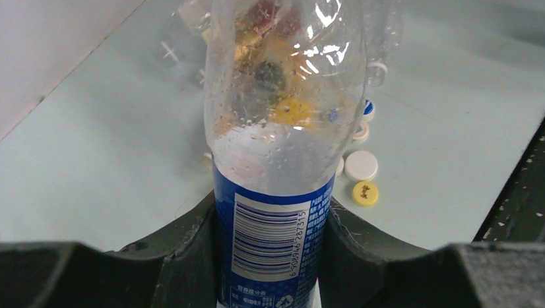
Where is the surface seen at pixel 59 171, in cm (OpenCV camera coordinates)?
(-35.3, 3.0, 46.9)

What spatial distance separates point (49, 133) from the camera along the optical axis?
509 millimetres

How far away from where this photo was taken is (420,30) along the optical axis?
41.5 cm

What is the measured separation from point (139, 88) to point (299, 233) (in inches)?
19.64

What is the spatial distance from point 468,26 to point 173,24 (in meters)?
0.44

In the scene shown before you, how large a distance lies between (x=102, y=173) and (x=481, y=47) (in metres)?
0.59

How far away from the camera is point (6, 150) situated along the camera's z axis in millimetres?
517

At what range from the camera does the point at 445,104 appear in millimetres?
364

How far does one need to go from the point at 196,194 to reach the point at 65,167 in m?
0.25

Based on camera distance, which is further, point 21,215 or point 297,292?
point 21,215

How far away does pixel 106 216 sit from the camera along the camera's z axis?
414 millimetres

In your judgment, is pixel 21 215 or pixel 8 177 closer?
pixel 21 215

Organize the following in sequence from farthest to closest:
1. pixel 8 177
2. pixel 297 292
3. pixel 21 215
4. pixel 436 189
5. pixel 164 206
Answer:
pixel 8 177, pixel 21 215, pixel 164 206, pixel 436 189, pixel 297 292

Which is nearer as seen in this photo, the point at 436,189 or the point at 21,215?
the point at 436,189

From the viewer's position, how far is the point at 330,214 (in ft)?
0.33

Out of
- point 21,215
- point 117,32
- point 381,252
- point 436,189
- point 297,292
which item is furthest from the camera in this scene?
point 117,32

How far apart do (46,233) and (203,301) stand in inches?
18.51

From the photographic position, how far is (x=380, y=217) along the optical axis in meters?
0.33

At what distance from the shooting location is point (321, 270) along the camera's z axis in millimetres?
113

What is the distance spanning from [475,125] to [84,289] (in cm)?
41.6

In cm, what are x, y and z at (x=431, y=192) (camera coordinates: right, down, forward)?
(18.6, 4.5, 32.8)

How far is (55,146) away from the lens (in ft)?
1.62

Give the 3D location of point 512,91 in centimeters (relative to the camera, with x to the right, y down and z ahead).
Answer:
(30.3, -7.9, 35.1)
